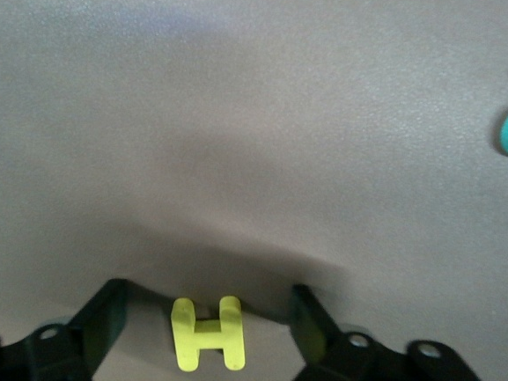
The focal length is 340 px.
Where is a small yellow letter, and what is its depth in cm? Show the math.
Pixel: (223, 333)
Endpoints: (173, 335), (242, 333)
Apparent span = √((242 - 173)² + (335 - 333)²) = 69 px
Real span ≈ 2.8 cm
Depth = focal length × real span / apparent span = 340 × 2.8 / 69 = 13.8 cm
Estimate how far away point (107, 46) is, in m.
0.120
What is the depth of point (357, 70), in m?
0.118
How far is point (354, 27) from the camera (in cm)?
11.5
